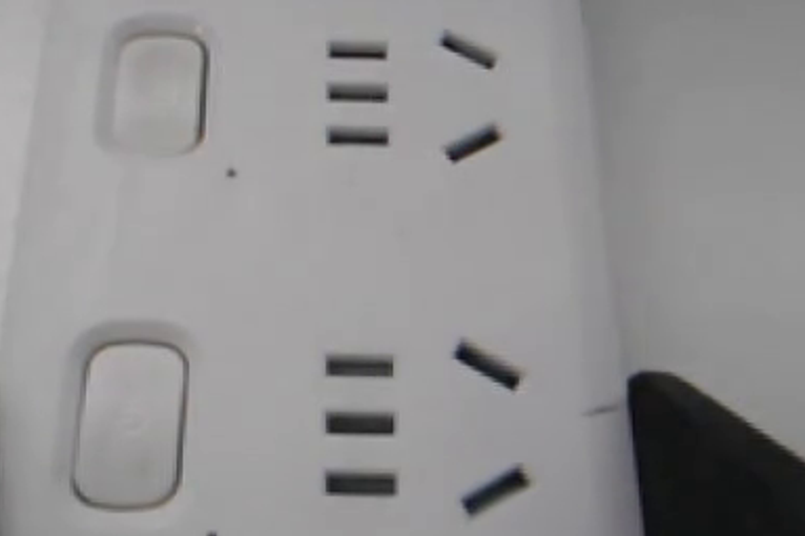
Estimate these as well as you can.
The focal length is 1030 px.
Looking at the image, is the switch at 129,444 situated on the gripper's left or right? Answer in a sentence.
With respect to the fingers, the switch at 129,444 is located on the left.
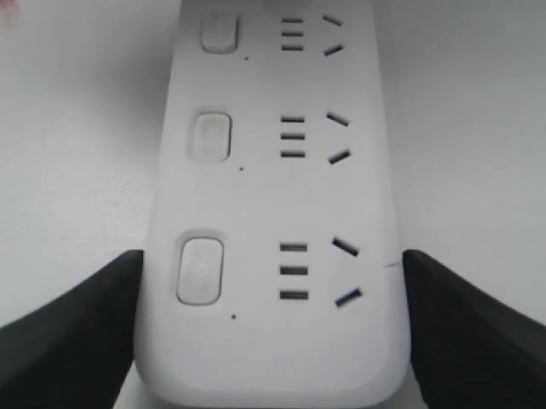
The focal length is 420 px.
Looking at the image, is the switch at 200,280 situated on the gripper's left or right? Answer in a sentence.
With respect to the fingers, the switch at 200,280 is located on the left.
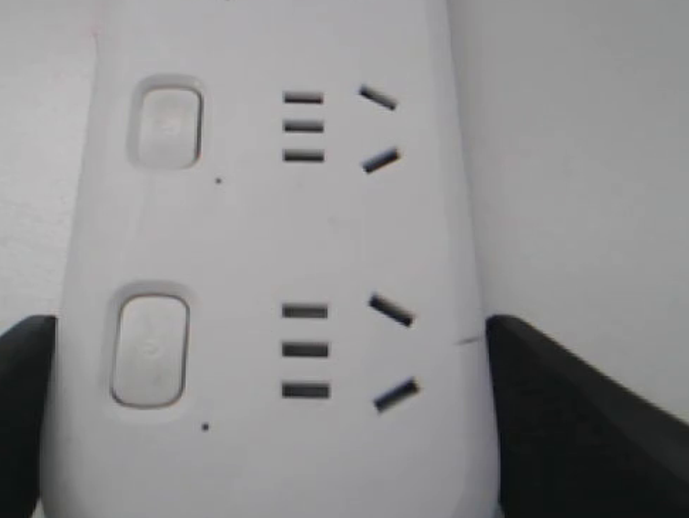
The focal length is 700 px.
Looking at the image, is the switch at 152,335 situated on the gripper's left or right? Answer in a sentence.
With respect to the fingers, the switch at 152,335 is located on the left.
